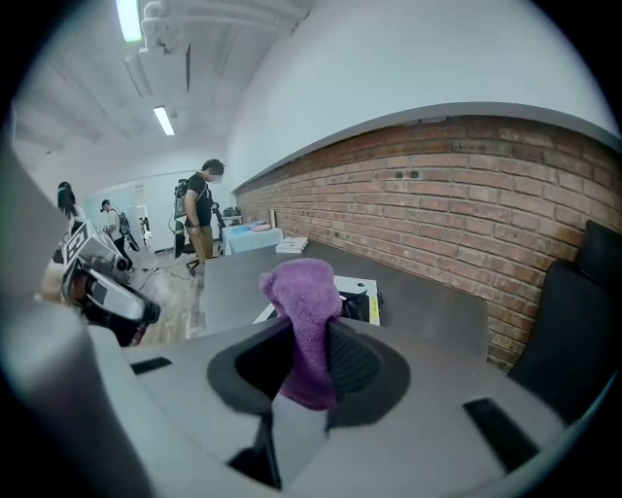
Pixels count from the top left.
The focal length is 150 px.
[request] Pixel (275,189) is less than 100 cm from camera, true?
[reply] nope
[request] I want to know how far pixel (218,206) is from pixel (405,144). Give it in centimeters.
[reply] 323.0
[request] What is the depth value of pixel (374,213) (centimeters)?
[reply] 72.4
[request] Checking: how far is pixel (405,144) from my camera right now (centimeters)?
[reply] 50.5
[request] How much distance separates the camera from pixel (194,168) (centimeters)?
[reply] 303.9
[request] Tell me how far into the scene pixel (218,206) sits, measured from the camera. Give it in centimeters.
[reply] 272.1
